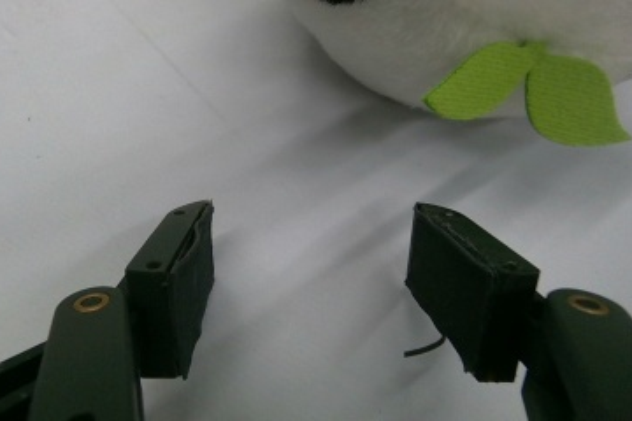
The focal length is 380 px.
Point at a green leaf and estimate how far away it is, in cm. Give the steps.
Position in the image: (573, 114)
Edges: (527, 100), (613, 100)
Span in the image = 613 - 527 = 86 px
Actual span ~ 2.4 cm
Depth = focal length * actual span / span in the image = 380 * 2.4 / 86 = 10.6 cm
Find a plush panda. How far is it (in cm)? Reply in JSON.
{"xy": [471, 58], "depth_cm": 10.4}
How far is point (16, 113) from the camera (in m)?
0.132
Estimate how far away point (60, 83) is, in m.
0.139
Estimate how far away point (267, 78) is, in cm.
14.7
